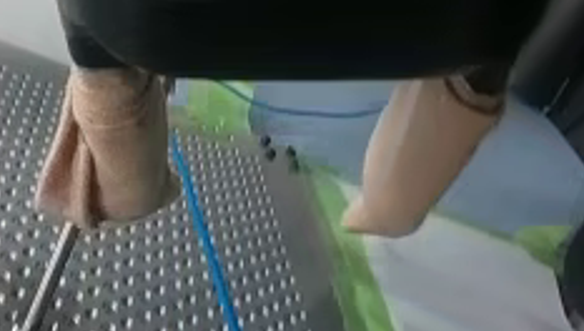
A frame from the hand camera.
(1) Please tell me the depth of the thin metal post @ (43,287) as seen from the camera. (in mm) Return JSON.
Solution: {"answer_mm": 353}
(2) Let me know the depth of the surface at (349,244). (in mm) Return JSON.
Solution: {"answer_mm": 637}
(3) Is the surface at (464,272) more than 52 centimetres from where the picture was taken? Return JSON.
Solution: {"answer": true}
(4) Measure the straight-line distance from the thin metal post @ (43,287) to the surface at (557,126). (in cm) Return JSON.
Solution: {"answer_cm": 106.8}
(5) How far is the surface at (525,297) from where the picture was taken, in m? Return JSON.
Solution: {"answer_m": 0.741}
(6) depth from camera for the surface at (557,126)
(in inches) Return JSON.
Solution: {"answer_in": 49.8}
